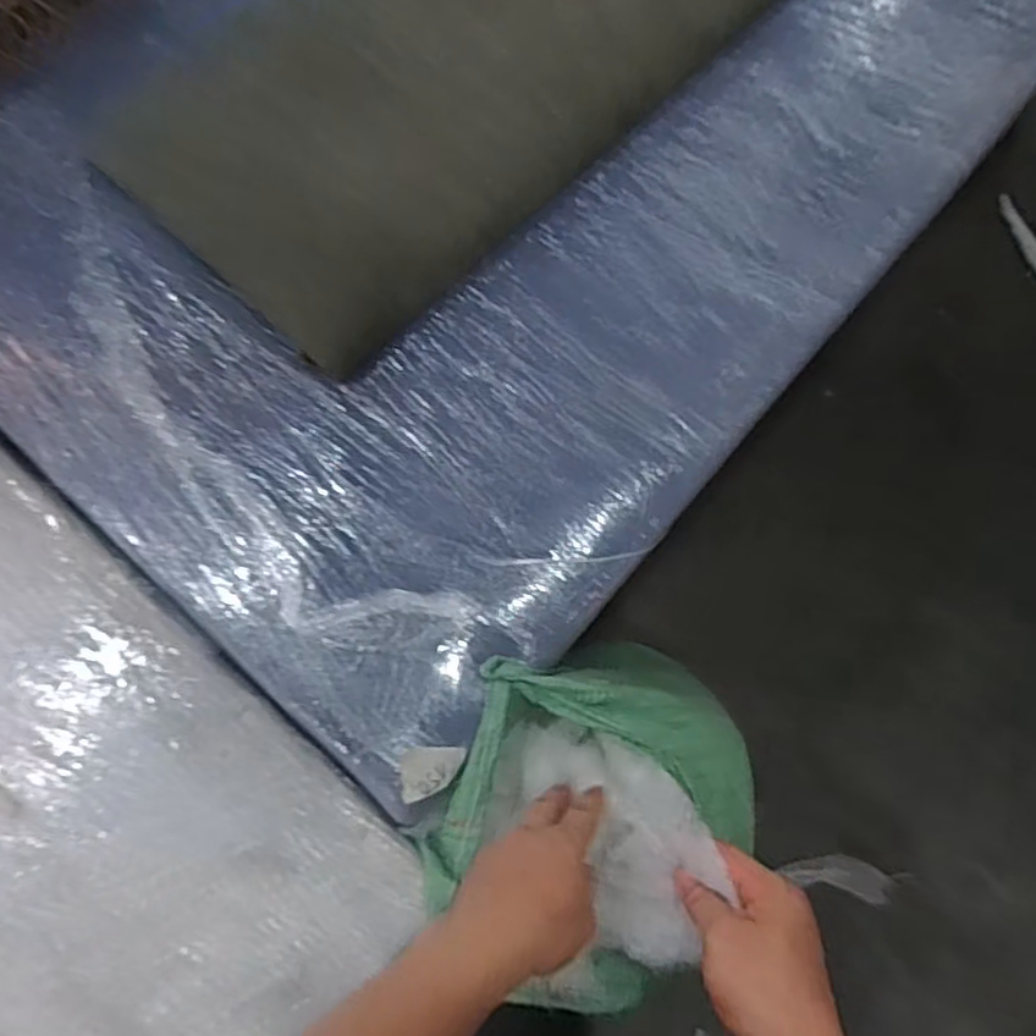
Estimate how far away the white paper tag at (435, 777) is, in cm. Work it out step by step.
Edges: (399, 763), (463, 763)
True size ≈ 5.0 cm
Size in the image = 463 - 399 = 64 px
Focal length ≈ 770 px
Distance from the camera = focal length × true size / size in the image = 770 × 5.0 / 64 = 60.2 cm
